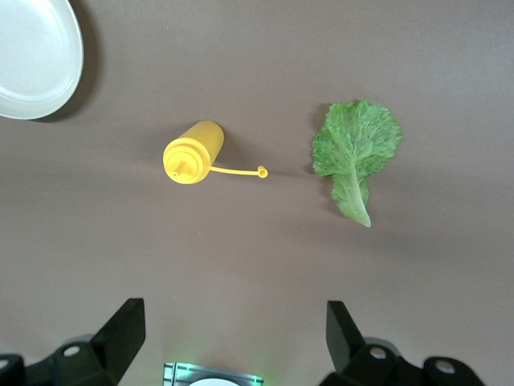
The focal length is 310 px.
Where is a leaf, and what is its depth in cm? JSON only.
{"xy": [359, 137], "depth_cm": 41.6}
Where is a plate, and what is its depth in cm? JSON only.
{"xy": [42, 47], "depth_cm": 40.1}
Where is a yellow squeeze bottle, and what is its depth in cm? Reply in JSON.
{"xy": [189, 156], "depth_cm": 29.6}
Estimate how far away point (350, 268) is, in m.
0.510
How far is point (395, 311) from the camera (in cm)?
53.8
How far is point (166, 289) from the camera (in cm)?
53.8
